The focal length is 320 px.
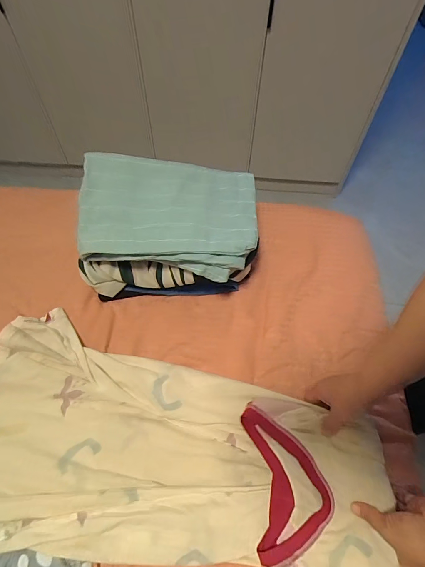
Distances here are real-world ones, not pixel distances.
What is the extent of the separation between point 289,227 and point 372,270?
8.06 inches

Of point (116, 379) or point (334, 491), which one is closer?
point (334, 491)

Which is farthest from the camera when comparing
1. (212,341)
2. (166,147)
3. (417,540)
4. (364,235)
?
(166,147)

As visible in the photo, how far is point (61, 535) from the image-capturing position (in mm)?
413

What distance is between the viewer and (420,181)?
1.70 meters

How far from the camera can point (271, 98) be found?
1.07 m

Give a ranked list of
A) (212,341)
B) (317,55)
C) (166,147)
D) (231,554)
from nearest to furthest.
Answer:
(231,554)
(212,341)
(317,55)
(166,147)

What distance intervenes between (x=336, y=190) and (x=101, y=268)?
4.415 ft

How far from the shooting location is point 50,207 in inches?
31.02

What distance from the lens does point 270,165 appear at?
143.8 cm

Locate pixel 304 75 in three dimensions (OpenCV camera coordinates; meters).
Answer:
(0.277, -0.630, 0.978)

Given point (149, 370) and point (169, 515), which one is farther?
point (149, 370)

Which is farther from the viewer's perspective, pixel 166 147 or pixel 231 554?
pixel 166 147

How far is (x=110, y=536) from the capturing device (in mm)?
412

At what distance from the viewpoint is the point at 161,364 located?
552 mm

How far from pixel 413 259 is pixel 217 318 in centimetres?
128.7

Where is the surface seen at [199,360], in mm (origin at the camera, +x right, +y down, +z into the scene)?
(-23, 135, 565)

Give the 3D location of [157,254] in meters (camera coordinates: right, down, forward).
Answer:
(-0.092, -0.050, 0.545)

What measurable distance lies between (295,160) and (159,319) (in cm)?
110.7

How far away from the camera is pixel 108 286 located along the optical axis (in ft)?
2.00

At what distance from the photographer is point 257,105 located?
3.588 feet

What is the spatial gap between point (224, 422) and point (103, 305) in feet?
1.05

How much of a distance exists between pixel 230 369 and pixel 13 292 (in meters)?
0.47
